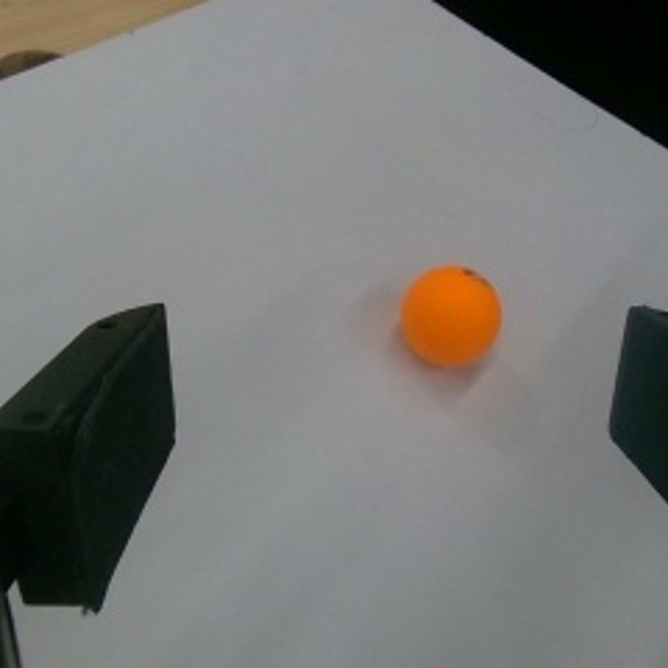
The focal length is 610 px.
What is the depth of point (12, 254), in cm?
24.1
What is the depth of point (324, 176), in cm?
30.2
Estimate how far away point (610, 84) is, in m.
0.539
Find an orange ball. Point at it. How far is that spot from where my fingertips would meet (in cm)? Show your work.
Where the fingertips would meet: at (385, 344), depth ≈ 11.2 cm
Orange ball: at (452, 313), depth ≈ 23.2 cm
Forward = object depth - fingertip depth = 23.2 - 11.2 = 12.0 cm
Right of the fingertips ≈ 3.6 cm
Down from the fingertips ≈ -1.0 cm
Straight-line distance = √(forward² + right² + down²) = √(12.0² + 3.6² + (-1.0)²) = 12.6 cm
